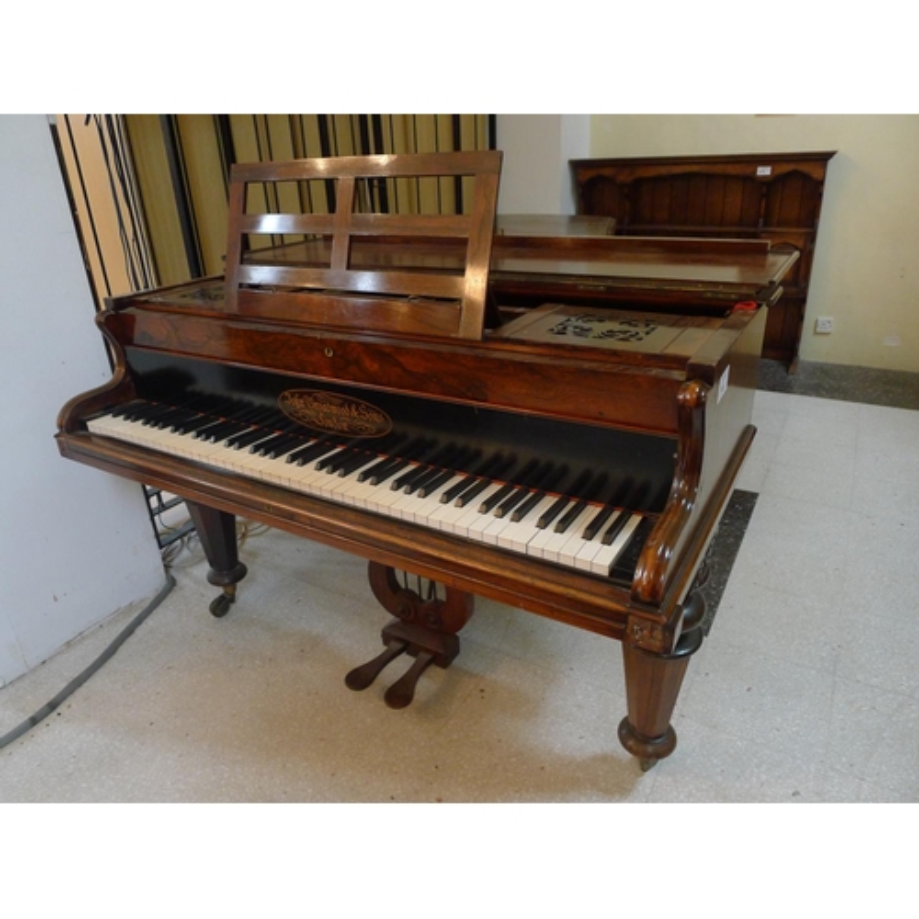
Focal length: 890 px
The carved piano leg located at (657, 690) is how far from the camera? That's 1.59m.
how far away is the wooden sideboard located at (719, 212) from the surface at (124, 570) That's roughly 3.17m.
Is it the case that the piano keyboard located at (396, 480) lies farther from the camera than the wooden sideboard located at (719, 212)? No
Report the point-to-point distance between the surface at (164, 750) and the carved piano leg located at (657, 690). roughly 1.10m
